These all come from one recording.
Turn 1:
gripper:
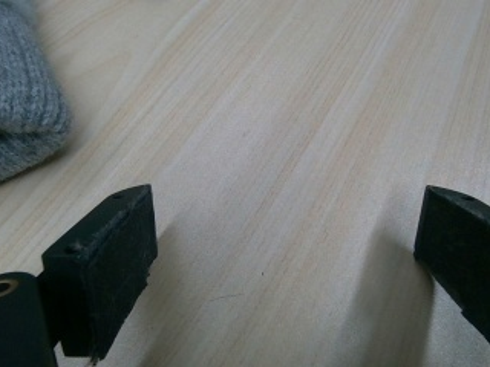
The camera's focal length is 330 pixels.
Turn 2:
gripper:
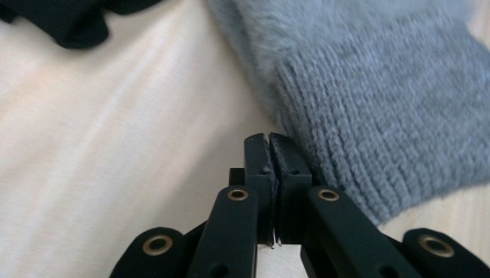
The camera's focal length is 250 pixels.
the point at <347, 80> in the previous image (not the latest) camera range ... 5.4 inches
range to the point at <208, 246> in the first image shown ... 4.2 inches
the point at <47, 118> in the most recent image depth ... 4.6 inches
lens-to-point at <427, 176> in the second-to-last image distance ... 4.6 inches
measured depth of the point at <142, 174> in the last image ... 4.7 inches
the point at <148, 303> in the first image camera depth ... 3.9 inches
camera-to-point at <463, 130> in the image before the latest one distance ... 4.9 inches
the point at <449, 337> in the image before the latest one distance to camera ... 3.6 inches
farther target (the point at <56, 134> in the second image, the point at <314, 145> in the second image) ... The point at <56, 134> in the second image
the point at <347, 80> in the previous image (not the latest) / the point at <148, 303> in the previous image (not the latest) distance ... 4.4 inches
